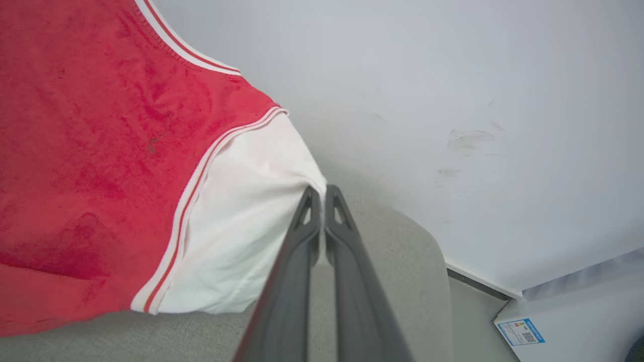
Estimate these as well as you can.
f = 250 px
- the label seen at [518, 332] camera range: 71 cm
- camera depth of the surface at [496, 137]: 48 cm
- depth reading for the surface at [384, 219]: 45 cm
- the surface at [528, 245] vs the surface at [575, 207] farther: The surface at [528, 245]
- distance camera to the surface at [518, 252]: 68 cm
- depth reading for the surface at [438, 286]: 40 cm
